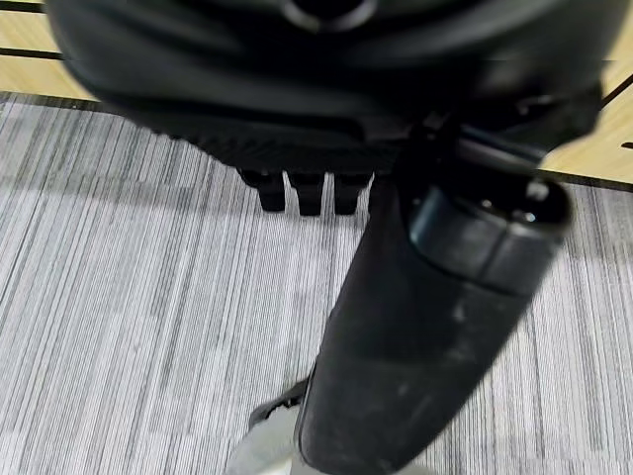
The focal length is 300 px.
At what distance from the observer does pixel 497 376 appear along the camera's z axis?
0.610 metres

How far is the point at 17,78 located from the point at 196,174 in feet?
1.183

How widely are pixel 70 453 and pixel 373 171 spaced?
72.5cm

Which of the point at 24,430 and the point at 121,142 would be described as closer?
the point at 24,430

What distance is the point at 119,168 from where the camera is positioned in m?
0.648

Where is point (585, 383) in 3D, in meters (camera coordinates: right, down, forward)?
(0.526, 0.279, 0.623)

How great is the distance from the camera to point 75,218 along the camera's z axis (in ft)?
2.003

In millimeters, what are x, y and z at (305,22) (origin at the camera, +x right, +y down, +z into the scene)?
(-4, -33, 44)

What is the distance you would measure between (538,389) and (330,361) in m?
0.705

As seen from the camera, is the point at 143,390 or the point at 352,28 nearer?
the point at 352,28

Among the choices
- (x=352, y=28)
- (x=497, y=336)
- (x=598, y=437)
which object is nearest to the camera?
(x=352, y=28)

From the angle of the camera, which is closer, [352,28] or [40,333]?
[352,28]

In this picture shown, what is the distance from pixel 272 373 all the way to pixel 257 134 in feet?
1.894

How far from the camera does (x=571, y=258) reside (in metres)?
0.698

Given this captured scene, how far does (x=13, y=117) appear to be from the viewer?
2.157 ft

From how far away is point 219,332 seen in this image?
57.9 cm

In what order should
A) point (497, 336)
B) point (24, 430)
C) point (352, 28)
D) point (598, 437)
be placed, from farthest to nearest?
point (598, 437) > point (24, 430) > point (497, 336) > point (352, 28)

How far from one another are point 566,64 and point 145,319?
2.217 ft

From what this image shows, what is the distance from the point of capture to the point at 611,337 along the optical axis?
25.82 inches

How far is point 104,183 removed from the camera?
2.086ft

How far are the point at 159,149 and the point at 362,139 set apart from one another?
74.8 cm

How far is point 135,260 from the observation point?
0.599 metres

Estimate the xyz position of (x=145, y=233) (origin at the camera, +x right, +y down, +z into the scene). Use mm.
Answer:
(-383, -34, 616)
